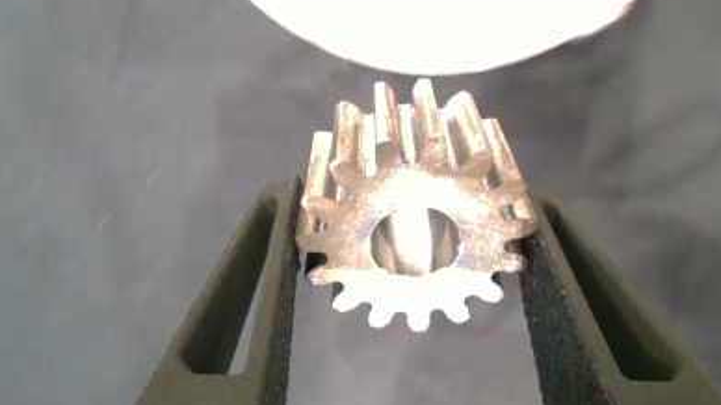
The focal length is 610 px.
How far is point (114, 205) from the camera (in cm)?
19.0
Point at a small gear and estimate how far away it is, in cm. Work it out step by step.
Pixel: (415, 218)
Edges: (305, 190), (533, 221)
Apparent span = √((533 − 305)² + (221 − 190)²) = 230 px
True span ≈ 3.9 cm
Depth = focal length × true span ÷ apparent span = 610 × 3.9 ÷ 230 = 10.3 cm
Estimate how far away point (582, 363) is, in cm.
8.3
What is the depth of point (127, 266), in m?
0.201
